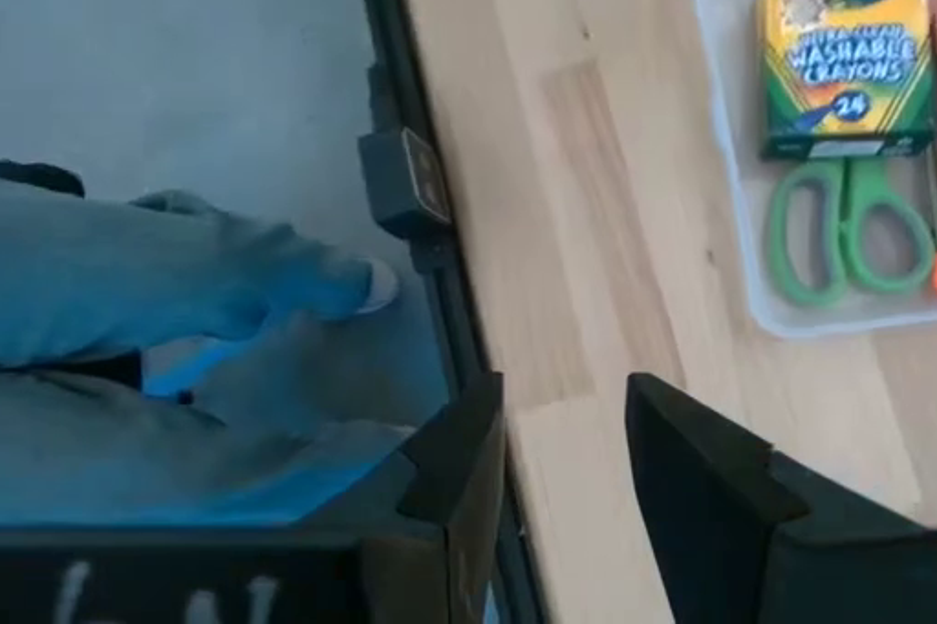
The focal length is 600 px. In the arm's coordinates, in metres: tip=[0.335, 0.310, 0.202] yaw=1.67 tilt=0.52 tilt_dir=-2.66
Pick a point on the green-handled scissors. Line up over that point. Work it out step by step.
Green-handled scissors: pixel (846, 225)
Where the gripper would land: (624, 379)
Gap right in the picture ≈ 0.111 m
Gap up in the picture ≈ 0.077 m
Picture right, in the arm's axes = (cos(yaw), sin(yaw)) = (cos(1.67), sin(1.67)) = (-0.099, 0.995)
Picture up, in the arm's axes = (-sin(yaw), cos(yaw)) = (-0.995, -0.099)
Move = gap right × picture right + gap up × picture up = 0.111 × (-0.099, 0.995) + 0.077 × (-0.995, -0.099) = (-0.088, 0.103) m
New position = tip + move = (0.335, 0.310) + (-0.088, 0.103) = (0.247, 0.413) m
Length of the move = √((-0.088)² + 0.103²) = 0.135 m
Lined up before the move (within 0.02 m)? 0.135 ≥ 0.02, so no
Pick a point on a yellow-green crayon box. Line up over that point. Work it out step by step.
Yellow-green crayon box: pixel (846, 53)
Where the gripper would land: (624, 379)
Gap right in the picture ≈ 0.107 m
Gap up in the picture ≈ 0.153 m
Picture right, in the arm's axes = (cos(yaw), sin(yaw)) = (cos(1.67), sin(1.67)) = (-0.099, 0.995)
Picture up, in the arm's axes = (-sin(yaw), cos(yaw)) = (-0.995, -0.099)
Move = gap right × picture right + gap up × picture up = 0.107 × (-0.099, 0.995) + 0.153 × (-0.995, -0.099) = (-0.163, 0.091) m
New position = tip + move = (0.335, 0.310) + (-0.163, 0.091) = (0.172, 0.401) m
Length of the move = √((-0.163)² + 0.091²) = 0.187 m
Lined up before the move (within 0.02 m)? 0.187 ≥ 0.02, so no
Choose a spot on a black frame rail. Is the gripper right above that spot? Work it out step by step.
Black frame rail: pixel (416, 205)
Where the gripper would land: (624, 379)
Gap right in the picture ≈ -0.094 m
Gap up in the picture ≈ 0.083 m
Picture right, in the arm's axes = (cos(yaw), sin(yaw)) = (cos(1.67), sin(1.67)) = (-0.099, 0.995)
Picture up, in the arm's axes = (-sin(yaw), cos(yaw)) = (-0.995, -0.099)
Move = gap right × picture right + gap up × picture up = -0.094 × (-0.099, 0.995) + 0.083 × (-0.995, -0.099) = (-0.073, -0.102) m
New position = tip + move = (0.335, 0.310) + (-0.073, -0.102) = (0.262, 0.208) m
Length of the move = √((-0.073)² + (-0.102)²) = 0.125 m
Lined up (within 0.02 m)? 0.125 ≥ 0.02, so no
